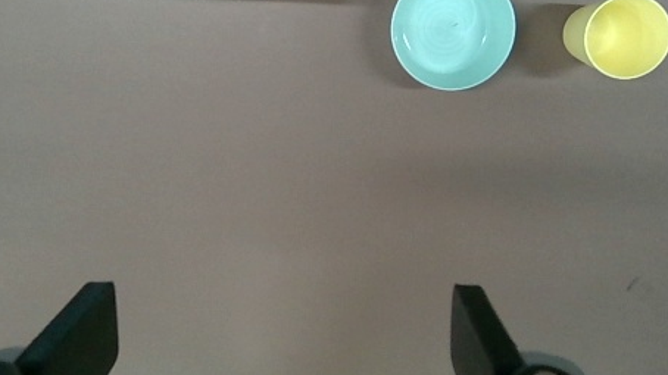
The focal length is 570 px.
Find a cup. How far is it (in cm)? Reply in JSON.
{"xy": [627, 36], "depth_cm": 55.7}
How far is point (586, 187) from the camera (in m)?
0.613
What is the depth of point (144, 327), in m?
0.661
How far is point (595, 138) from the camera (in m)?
0.604
